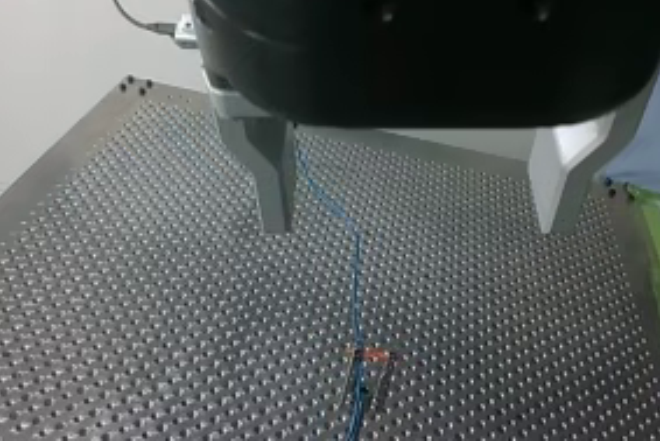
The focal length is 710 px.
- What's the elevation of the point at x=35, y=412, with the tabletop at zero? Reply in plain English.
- The point at x=35, y=412 is 0.0 cm above the tabletop.
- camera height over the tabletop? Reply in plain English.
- The camera is 53.3 cm above the tabletop.
